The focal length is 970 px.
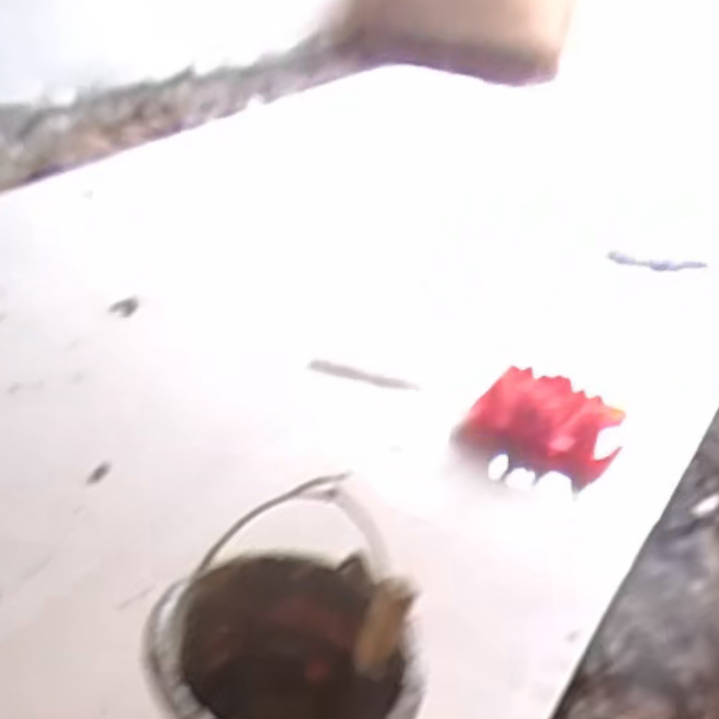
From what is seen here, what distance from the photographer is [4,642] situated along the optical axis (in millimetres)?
1147

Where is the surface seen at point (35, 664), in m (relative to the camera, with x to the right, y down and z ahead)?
(-0.387, 0.365, 1.130)

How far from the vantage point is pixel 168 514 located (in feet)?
4.643

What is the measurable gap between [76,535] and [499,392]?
73.4 cm

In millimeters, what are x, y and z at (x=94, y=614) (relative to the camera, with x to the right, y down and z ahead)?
(-339, 326, 1214)

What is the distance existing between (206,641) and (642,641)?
591 millimetres

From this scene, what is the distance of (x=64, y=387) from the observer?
5.714 ft

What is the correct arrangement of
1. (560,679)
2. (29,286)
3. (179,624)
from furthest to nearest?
(29,286)
(560,679)
(179,624)

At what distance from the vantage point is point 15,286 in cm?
204.4

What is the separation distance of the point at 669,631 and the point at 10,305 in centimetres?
140.7

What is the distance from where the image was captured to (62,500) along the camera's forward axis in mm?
1389

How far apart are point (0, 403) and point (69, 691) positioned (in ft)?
2.340

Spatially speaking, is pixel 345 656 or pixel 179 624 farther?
pixel 345 656

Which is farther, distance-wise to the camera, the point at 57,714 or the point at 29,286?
the point at 29,286

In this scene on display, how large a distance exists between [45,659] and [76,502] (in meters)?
0.293

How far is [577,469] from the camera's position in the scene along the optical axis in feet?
5.169

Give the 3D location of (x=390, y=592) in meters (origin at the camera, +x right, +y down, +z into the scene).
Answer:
(0.027, 0.202, 0.825)

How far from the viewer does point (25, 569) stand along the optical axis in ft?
4.118

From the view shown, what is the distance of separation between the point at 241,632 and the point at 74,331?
100.0 cm

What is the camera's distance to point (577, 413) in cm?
159.5

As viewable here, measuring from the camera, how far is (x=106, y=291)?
208.9cm

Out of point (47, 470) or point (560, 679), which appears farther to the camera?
point (47, 470)

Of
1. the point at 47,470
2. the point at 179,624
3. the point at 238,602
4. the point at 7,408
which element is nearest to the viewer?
the point at 179,624
